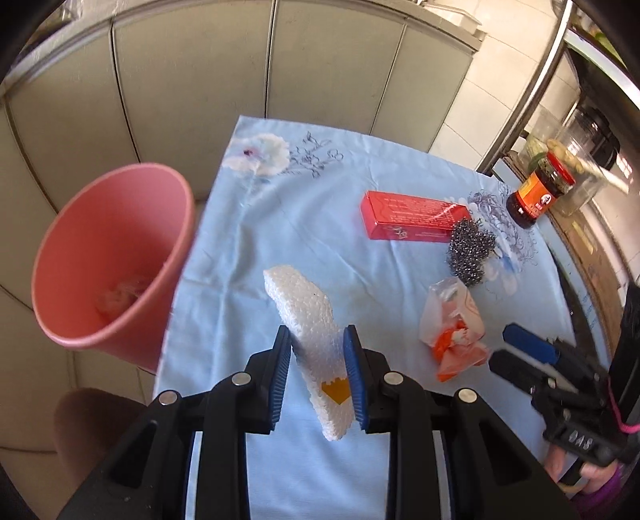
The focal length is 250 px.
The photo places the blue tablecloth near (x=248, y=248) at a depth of 7.8 inches.
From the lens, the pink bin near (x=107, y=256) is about 10.4 inches away.
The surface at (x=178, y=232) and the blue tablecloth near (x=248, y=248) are 6.8 inches apart.
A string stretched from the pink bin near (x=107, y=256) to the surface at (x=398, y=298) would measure 15.2 inches.
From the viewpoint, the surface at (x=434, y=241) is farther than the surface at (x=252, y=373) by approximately 6.3 inches.
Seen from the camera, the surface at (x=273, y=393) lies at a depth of 3.0 inches.
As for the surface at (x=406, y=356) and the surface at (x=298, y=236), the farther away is the surface at (x=298, y=236).
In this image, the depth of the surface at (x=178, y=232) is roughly 11.8 inches.
